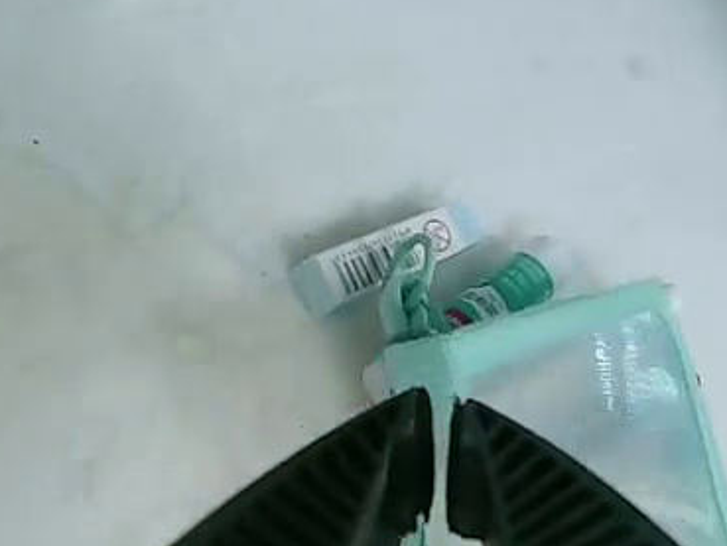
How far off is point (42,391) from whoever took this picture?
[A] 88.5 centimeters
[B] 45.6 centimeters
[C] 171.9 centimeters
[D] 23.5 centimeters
D
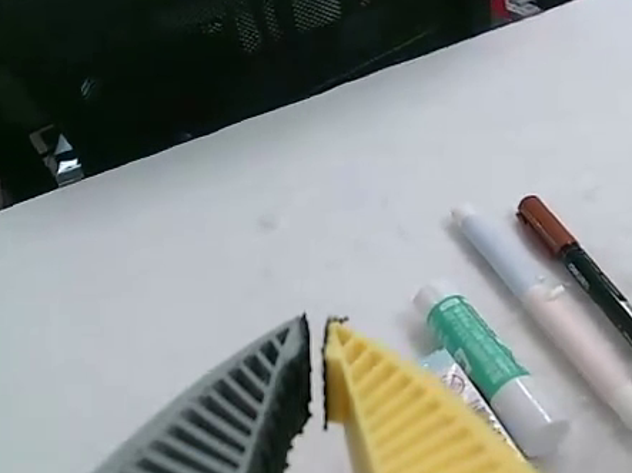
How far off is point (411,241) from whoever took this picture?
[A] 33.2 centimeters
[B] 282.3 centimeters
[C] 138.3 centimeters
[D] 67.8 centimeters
A
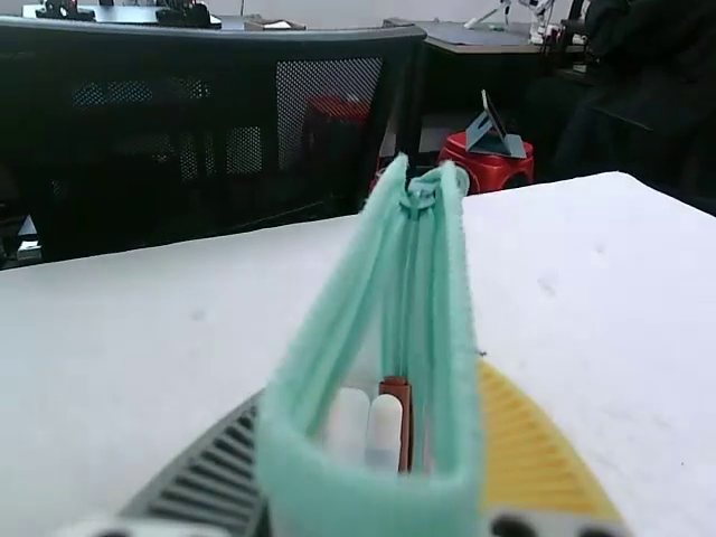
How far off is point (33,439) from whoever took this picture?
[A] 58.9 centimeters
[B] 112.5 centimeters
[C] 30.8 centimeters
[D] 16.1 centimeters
C
